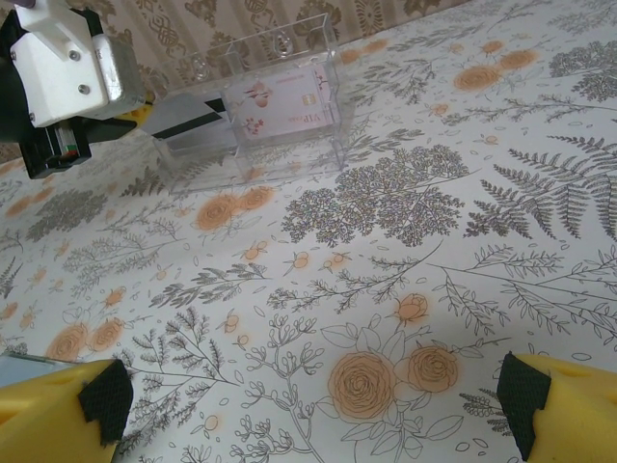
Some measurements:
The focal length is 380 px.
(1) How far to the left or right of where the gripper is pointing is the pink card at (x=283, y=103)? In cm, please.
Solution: Left by 2.4 centimeters.
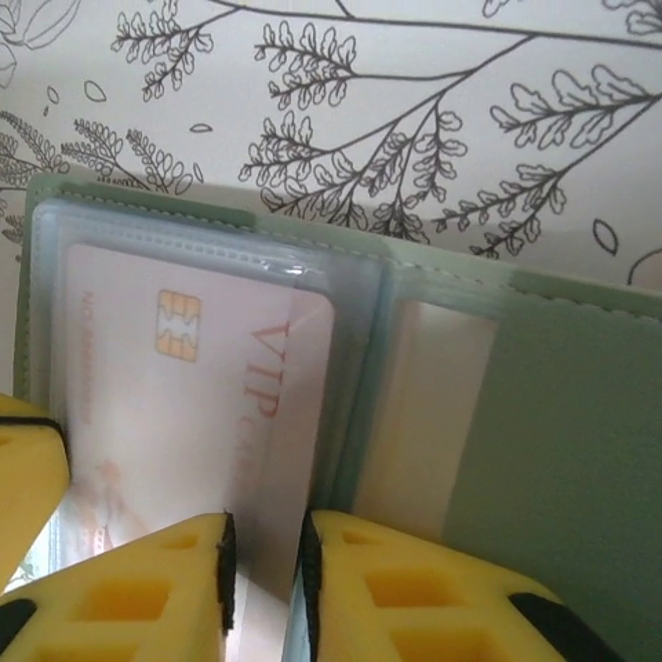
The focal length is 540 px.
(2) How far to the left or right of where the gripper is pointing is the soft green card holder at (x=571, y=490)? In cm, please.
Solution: Right by 3.8 centimeters.
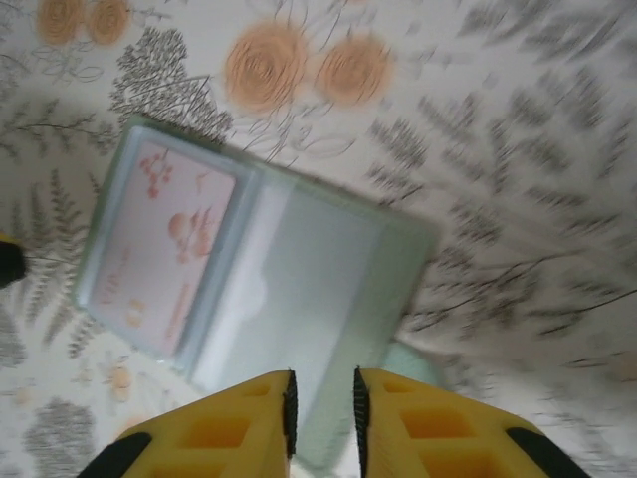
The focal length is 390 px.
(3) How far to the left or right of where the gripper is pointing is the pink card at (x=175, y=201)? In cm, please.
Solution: Left by 6.5 centimeters.
